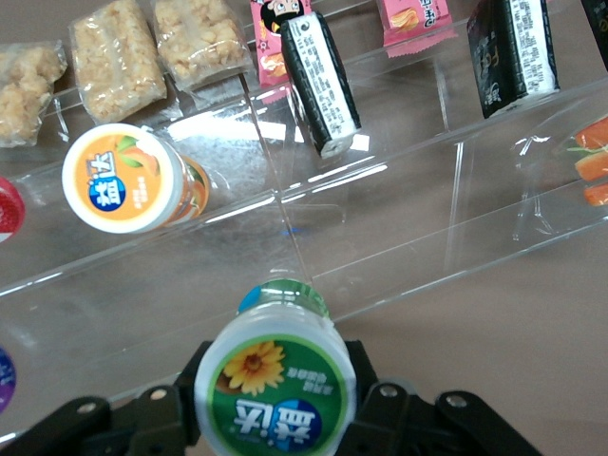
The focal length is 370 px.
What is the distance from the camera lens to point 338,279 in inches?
8.15

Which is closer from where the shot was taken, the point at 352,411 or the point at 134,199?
the point at 352,411

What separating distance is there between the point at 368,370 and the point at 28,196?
1.218ft

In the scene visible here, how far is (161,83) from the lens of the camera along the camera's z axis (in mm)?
300

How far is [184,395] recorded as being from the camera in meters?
0.11

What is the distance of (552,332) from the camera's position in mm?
357

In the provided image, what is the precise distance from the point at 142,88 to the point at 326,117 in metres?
0.17

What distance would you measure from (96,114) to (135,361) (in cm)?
21.0

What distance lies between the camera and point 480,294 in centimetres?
35.6

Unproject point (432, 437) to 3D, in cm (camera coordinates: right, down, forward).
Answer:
(3.2, 5.4, 9.4)

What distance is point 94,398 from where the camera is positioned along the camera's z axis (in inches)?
4.06

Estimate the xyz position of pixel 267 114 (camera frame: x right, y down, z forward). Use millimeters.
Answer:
(-38, -106, 340)

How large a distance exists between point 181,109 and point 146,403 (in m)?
0.29

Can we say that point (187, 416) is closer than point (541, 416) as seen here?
Yes

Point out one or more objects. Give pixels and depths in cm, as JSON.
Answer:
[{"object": "green gum", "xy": [275, 386], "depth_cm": 11.8}]

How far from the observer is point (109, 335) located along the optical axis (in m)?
0.20

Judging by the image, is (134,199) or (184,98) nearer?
(134,199)

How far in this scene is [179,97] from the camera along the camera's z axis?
1.098ft
